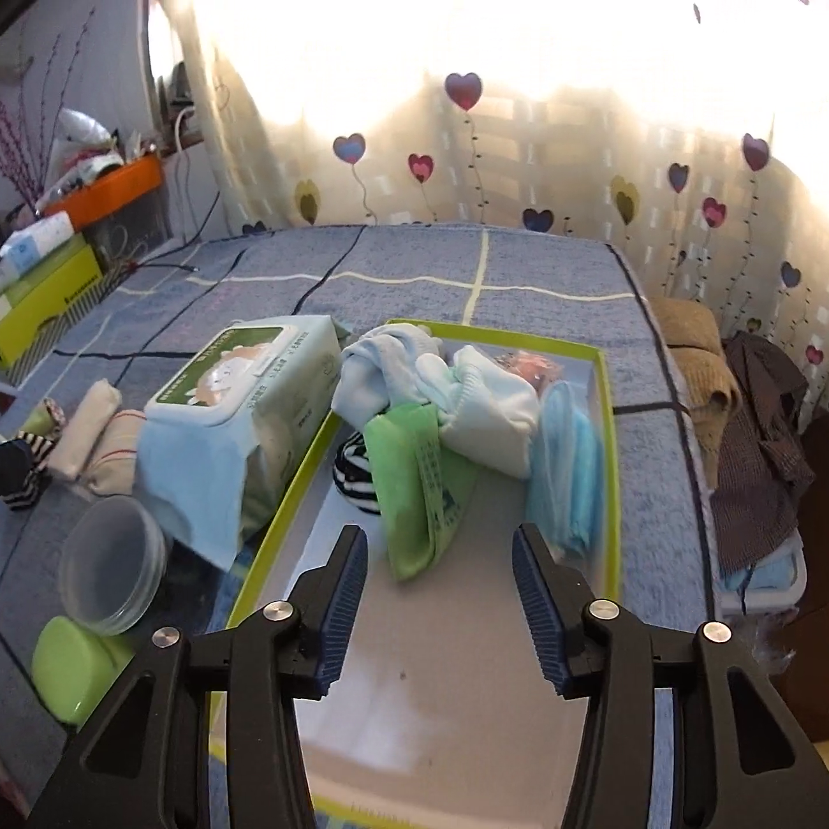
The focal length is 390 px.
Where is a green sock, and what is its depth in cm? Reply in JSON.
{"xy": [422, 482], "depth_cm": 18.2}
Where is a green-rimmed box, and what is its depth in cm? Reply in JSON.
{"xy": [443, 724], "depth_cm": 13.4}
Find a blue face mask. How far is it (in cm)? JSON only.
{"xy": [567, 482], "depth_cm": 17.8}
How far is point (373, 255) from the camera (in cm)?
41.9
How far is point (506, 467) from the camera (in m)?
0.185
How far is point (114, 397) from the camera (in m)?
0.268
